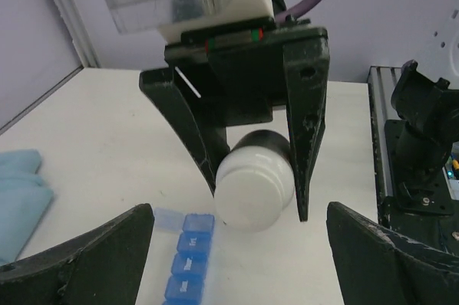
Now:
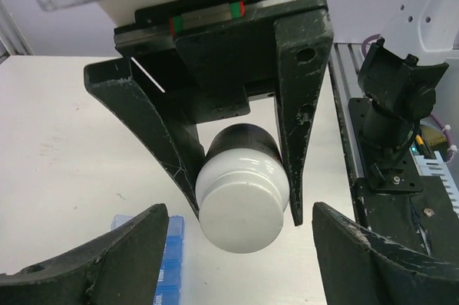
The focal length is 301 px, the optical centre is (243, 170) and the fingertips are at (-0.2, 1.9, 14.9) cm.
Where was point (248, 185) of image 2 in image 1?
[255, 175]
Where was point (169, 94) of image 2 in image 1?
[203, 99]
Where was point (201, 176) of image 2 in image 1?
[220, 166]
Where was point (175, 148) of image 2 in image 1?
[202, 141]
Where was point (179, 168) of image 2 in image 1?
[205, 158]
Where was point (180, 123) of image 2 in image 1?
[211, 124]
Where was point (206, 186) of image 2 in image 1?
[223, 174]
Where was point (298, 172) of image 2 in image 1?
[304, 171]
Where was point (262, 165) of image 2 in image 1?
[271, 161]
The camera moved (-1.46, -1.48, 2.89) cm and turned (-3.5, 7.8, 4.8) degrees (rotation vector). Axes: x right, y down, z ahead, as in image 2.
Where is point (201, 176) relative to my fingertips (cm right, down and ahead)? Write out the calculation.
In image 1: (220, 166)
Lens distortion: small
With the camera's turn undone = (220, 166) rotated by (3.5, -7.8, -4.8) degrees = (177, 151)
Disparity in y = 151 - 176 = -25 px
Pixels from centre = 151 - 170 = -19 px
Depth = (focal length * move down - pixels from centre * move ahead) / disparity = (301 * (-1.48) - (-19) * 2.89) / (-25) = (-445.48 - (-54.91)) / (-25) = -390.57 / (-25) = 15.6 cm
Right of the camera = (x - centre x) * depth / focal length = (201 - 243) * 15.6 / 301 = -2.2 cm
Down from the camera = (y - centre y) * depth / focal length = (176 - 170) * 15.6 / 301 = 0.3 cm
From the fingertips = (right, down, depth) - fingertips = (-2.2, 0.3, 15.6) - (-0.2, 1.9, 14.9) = (-2.0, -1.6, 0.7) cm
Between the fingers? no
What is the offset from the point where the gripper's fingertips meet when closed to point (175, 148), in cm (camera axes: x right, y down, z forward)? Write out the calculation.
In image 1: (202, 141)
Lens distortion: small
With the camera's turn undone = (202, 141) rotated by (3.5, -7.8, -4.8) degrees = (156, 127)
Disparity in y = 127 - 148 = -21 px
Pixels from centre = 127 - 170 = -43 px
Depth = (focal length * move down - pixels from centre * move ahead) / disparity = (301 * (-1.48) - (-43) * 2.89) / (-21) = (-445.48 - (-124.27)) / (-21) = -321.21 / (-21) = 15.3 cm
Right of the camera = (x - centre x) * depth / focal length = (175 - 243) * 15.3 / 301 = -3.5 cm
Down from the camera = (y - centre y) * depth / focal length = (148 - 170) * 15.3 / 301 = -1.1 cm
From the fingertips = (right, down, depth) - fingertips = (-3.5, -1.1, 15.3) - (-0.2, 1.9, 14.9) = (-3.3, -3.0, 0.4) cm
Between the fingers? no
